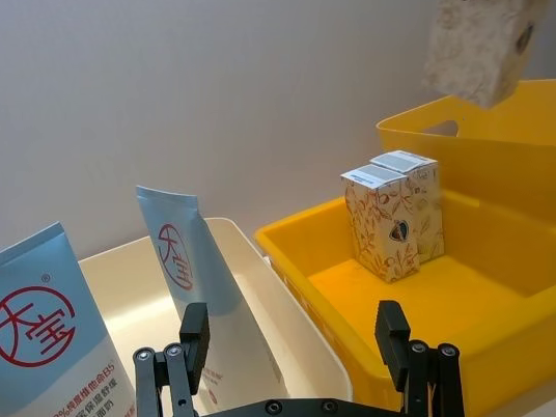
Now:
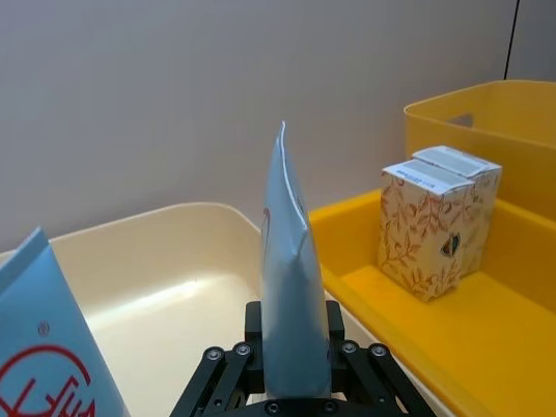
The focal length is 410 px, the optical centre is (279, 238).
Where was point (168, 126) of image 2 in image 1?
[177, 162]
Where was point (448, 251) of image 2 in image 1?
[398, 236]
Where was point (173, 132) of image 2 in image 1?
[182, 166]
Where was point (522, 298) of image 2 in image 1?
[476, 273]
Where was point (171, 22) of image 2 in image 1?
[170, 86]
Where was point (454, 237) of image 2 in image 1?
[401, 223]
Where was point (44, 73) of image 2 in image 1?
[85, 136]
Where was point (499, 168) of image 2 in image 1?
[435, 162]
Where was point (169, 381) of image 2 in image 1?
hidden
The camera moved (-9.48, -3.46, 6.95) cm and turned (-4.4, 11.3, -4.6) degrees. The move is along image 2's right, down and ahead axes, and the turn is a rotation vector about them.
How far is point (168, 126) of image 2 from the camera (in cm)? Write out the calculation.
Match in image 1: (177, 162)
Lens distortion: small
Corrected for the turn = (177, 162) rotated by (4.4, -11.3, 4.6) degrees = (91, 110)
Parallax in x = 91 − 168 = -77 px
Pixels from centre = 91 − 279 = -188 px
Depth = (focal length × move right − pixels from centre × move ahead) ÷ parallax = (410 × (-9.48) − (-188) × 6.95) ÷ (-77) = (-3886.8 − (-1306.6)) ÷ (-77) = -2580.2 ÷ (-77) = 33.5 cm
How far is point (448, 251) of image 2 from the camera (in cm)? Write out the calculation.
Match in image 1: (398, 236)
Lens distortion: small
Corrected for the turn = (398, 236) rotated by (4.4, -11.3, 4.6) degrees = (315, 211)
Parallax in x = 315 − 448 = -133 px
Pixels from centre = 315 − 279 = 36 px
Depth = (focal length × move right − pixels from centre × move ahead) ÷ parallax = (410 × (-9.48) − 36 × 6.95) ÷ (-133) = (-3886.8 − 250.2) ÷ (-133) = -4137 ÷ (-133) = 31.1 cm
